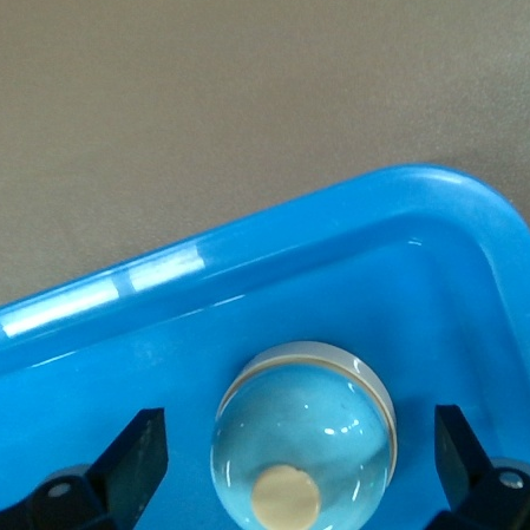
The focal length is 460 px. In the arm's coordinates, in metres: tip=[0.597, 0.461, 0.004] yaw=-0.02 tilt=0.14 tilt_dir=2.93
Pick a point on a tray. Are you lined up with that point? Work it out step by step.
Tray: pixel (407, 267)
Spot straight below the gripper: (300, 414)
Error right in the image ≈ 0.038 m
Error up in the image ≈ 0.053 m
Image right, in the arm's axes = (cos(yaw), sin(yaw)) = (cos(-0.02), sin(-0.02)) = (1.000, -0.020)
Image up, in the arm's axes = (-sin(yaw), cos(yaw)) = (0.020, 1.000)
Move = error right · image right + error up · image up = 0.038 · (1.000, -0.020) + 0.053 · (0.020, 1.000) = (0.039, 0.052) m
Target = tip + move = (0.597, 0.461) + (0.039, 0.052) = (0.636, 0.513) m
Length of the move = √(0.039² + 0.052²) = 0.065 m
Lined up (within 0.02 m)? 0.065 ≥ 0.02, so no
